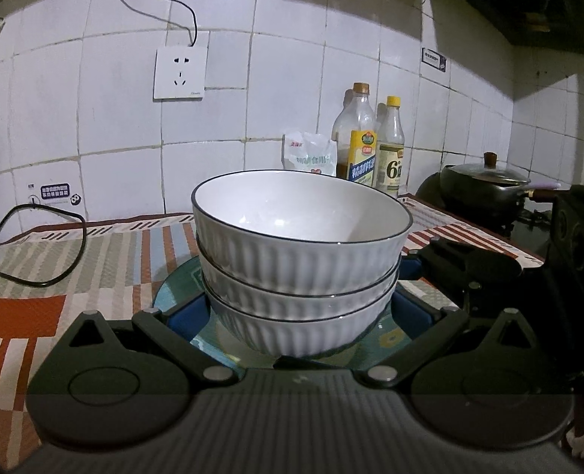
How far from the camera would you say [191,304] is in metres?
0.124

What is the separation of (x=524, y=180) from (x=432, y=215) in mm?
282

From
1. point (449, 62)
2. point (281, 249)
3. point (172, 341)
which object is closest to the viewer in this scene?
point (172, 341)

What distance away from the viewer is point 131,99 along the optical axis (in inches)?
14.26

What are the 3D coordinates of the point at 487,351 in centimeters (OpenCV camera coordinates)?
(5.6, 3.4, 6.1)

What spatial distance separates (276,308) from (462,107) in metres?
0.930

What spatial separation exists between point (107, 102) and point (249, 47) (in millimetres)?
264

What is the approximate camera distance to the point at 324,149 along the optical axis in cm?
54.1

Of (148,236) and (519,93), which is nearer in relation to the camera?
(148,236)

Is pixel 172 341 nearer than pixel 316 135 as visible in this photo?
Yes

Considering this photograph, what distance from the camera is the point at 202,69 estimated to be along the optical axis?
390mm

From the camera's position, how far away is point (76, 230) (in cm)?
37.0

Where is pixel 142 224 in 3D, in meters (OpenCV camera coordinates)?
(-0.250, -0.019, 0.423)

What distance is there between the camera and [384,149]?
56.9cm

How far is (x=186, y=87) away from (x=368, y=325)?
445 mm

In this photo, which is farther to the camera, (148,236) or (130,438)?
(148,236)

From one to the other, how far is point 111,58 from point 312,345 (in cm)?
49.1

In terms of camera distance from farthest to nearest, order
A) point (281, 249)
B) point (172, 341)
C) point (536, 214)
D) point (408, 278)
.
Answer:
point (536, 214), point (408, 278), point (281, 249), point (172, 341)

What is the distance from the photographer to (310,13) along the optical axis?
42.0cm

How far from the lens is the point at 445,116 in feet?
2.280

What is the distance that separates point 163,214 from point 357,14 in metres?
0.580

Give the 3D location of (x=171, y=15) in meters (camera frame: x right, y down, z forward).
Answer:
(-0.204, -0.365, 0.324)

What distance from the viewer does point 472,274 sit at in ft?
0.486
